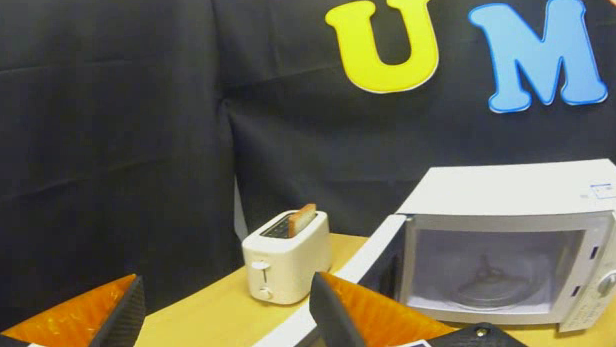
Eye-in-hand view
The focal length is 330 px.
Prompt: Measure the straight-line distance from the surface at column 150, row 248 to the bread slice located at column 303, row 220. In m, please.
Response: 0.534 m

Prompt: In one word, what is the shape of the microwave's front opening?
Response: Rectangular

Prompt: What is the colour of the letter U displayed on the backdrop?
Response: Bright yellow

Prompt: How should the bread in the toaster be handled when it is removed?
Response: Grip the exposed top of the bread gently and lift it straight up to avoid crushing it.

